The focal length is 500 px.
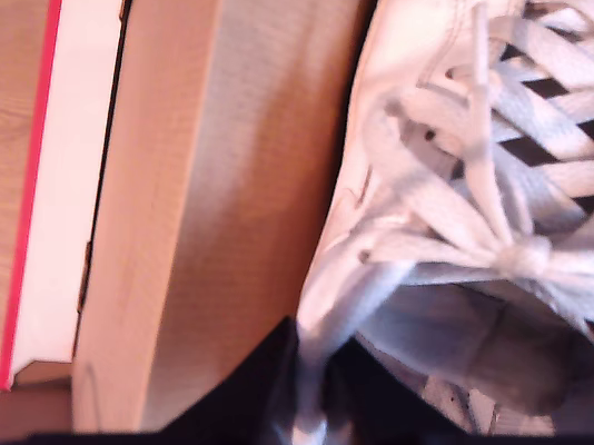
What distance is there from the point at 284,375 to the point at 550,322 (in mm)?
70

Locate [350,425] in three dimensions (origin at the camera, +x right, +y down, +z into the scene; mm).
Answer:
(10, 36, 90)

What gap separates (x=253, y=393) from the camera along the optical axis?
0.298 ft

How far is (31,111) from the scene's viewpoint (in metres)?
0.39

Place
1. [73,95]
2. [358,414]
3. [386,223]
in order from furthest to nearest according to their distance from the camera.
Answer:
[73,95], [386,223], [358,414]

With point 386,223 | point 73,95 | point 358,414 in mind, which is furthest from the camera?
point 73,95

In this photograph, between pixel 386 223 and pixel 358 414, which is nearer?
pixel 358 414

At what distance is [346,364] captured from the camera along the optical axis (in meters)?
0.10

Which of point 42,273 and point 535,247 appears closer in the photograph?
point 535,247

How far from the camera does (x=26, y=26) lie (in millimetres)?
396

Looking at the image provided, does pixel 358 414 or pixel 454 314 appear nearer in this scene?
pixel 358 414

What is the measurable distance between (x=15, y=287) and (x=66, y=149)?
114mm

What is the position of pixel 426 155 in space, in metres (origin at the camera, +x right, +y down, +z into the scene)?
(0.032, -0.017, 0.125)

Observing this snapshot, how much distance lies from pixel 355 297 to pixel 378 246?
12 mm

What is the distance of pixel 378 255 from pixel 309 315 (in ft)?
0.07

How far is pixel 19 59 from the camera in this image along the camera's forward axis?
1.308 ft

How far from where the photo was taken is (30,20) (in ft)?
1.29

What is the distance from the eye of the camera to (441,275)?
108 mm

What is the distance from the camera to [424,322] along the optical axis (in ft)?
0.44

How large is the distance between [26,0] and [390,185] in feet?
1.32

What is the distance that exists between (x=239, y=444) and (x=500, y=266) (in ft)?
0.20

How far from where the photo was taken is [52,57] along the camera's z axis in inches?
14.34

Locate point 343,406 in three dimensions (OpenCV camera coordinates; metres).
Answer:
(0.009, 0.035, 0.096)
